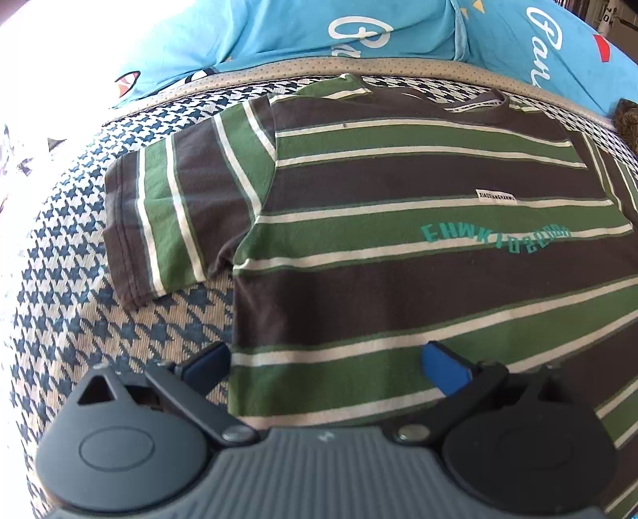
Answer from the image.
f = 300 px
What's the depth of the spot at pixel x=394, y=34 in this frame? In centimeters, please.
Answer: 27.3 cm
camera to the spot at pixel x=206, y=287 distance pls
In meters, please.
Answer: 0.170 m
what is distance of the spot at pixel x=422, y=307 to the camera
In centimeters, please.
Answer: 15.6 cm
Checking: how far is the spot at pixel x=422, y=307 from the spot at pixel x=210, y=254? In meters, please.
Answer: 0.129 m
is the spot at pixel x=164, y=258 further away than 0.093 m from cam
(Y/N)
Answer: Y
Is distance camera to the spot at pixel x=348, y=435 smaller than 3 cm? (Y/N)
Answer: N
